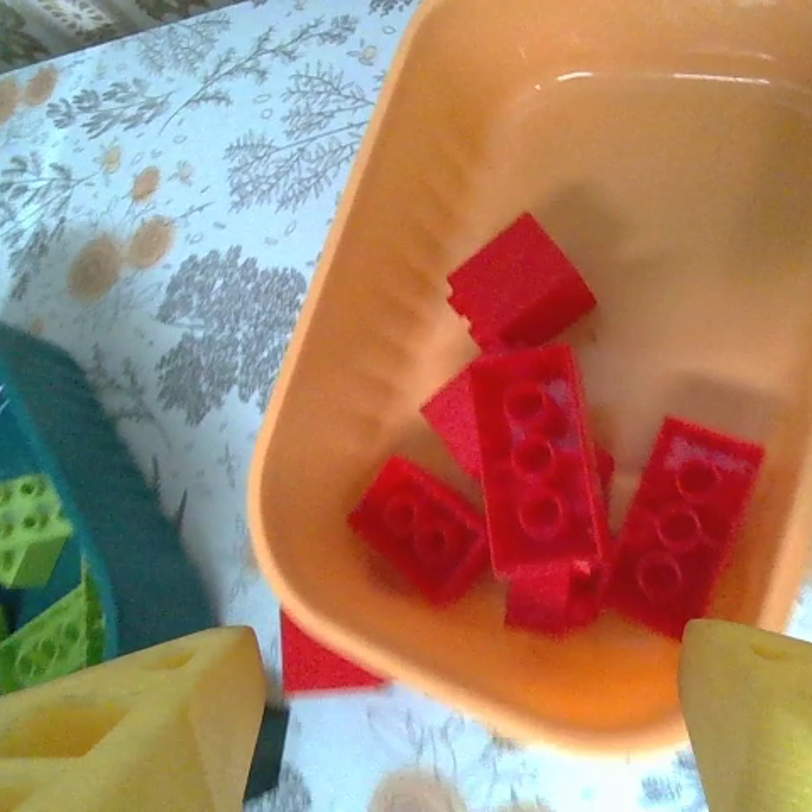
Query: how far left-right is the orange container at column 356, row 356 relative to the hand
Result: Left: 3.9 centimetres.
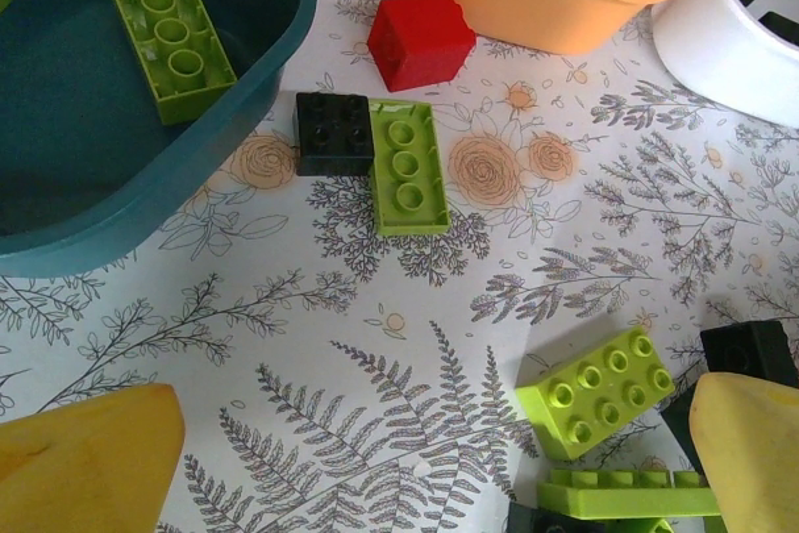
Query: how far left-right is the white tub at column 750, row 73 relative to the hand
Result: Right: 18.7 centimetres.
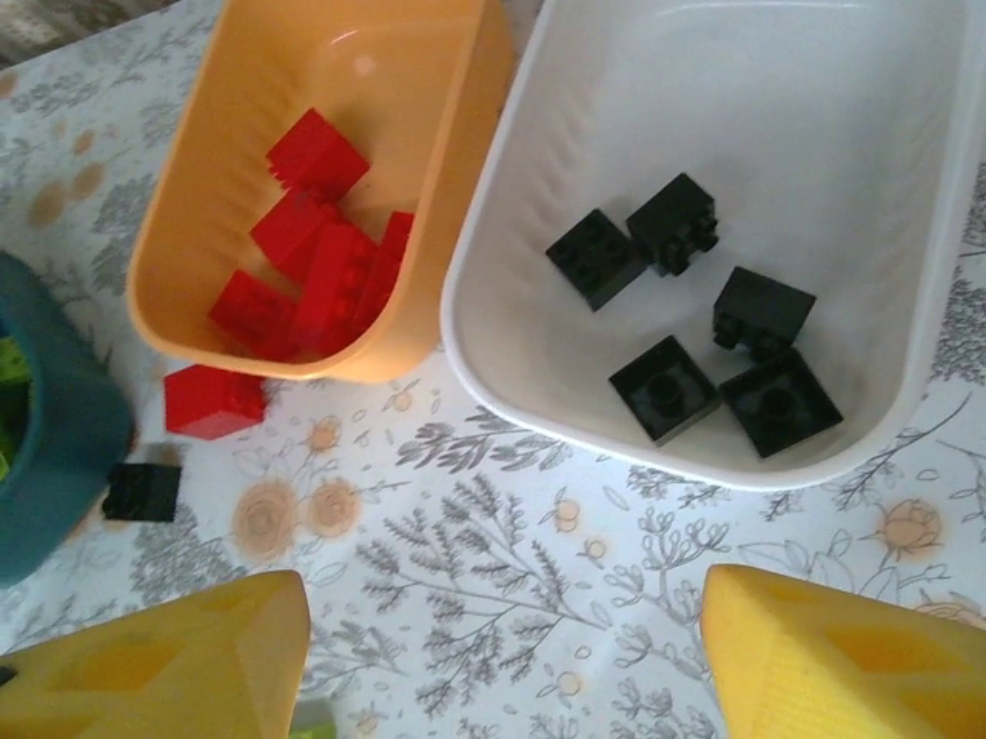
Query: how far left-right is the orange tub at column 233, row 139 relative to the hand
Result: Left: 14.9 centimetres.
